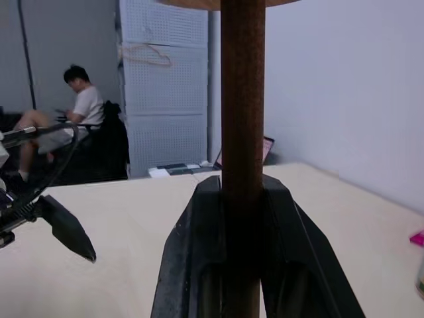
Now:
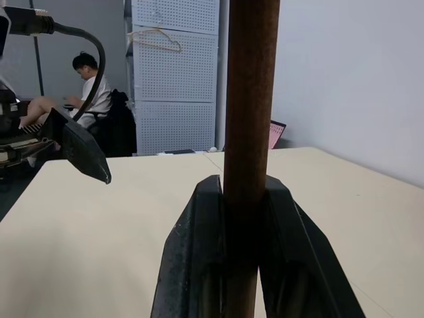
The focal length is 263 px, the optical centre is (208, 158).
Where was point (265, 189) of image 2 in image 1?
on the gripper
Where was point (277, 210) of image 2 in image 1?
on the gripper
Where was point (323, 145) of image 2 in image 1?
[310, 161]
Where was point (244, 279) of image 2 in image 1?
on the gripper
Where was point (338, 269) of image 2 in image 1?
on the gripper
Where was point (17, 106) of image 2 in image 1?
moved
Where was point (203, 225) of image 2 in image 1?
on the gripper
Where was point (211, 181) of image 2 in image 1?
on the gripper
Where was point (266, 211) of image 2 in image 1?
on the gripper
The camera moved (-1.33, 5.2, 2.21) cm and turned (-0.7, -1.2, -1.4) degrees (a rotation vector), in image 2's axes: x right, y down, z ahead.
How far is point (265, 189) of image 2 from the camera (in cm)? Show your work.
In image 1: it moves with the camera, so can't triangulate
Estimated depth ~ 7.6 cm
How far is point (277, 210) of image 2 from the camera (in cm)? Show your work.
In image 1: it moves with the camera, so can't triangulate
Estimated depth ~ 6.8 cm
